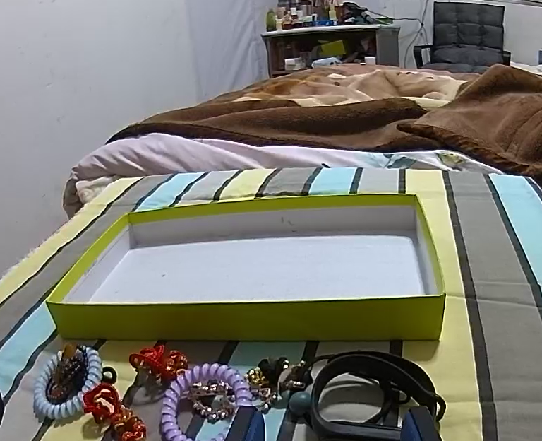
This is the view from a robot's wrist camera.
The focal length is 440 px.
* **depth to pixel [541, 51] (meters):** 2.12
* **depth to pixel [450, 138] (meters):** 0.67
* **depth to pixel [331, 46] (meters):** 2.59
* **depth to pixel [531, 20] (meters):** 2.08
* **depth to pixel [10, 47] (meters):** 1.19
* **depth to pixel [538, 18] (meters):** 2.06
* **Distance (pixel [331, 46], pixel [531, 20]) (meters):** 1.25
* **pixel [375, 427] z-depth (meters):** 0.18
